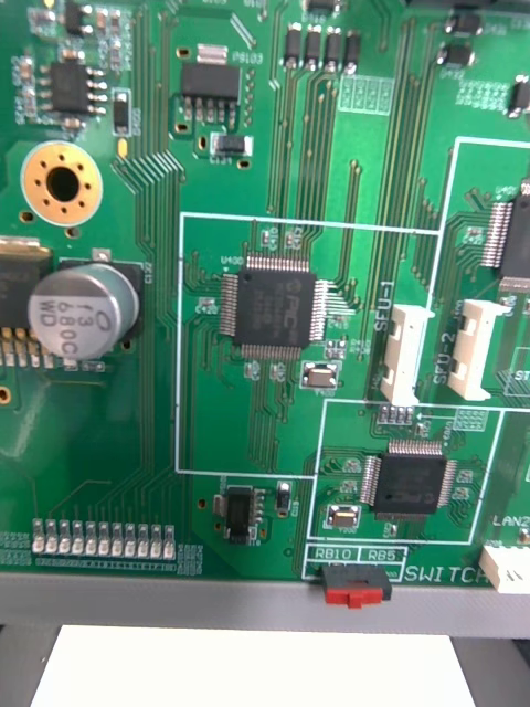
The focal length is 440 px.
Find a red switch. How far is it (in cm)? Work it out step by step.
Location: (357, 582)
Edge pixels: (322, 587), (391, 587)
Apparent size = 391 − 322 = 69 px
Actual size ≈ 1.0 cm
Distance = focal length × actual size ÷ apparent size = 440 × 1.0 ÷ 69 = 6.4 cm
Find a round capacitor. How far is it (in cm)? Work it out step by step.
Location: (83, 314)
Edge pixels: (30, 325), (139, 300)
Apparent size = √((139 − 30)² + (325 − 300)²) = 112 px
Actual size ≈ 1.3 cm
Distance = focal length × actual size ÷ apparent size = 440 × 1.3 ÷ 112 = 5.1 cm
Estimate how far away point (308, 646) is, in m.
0.26
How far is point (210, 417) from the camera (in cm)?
6.1
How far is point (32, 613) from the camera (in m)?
0.07
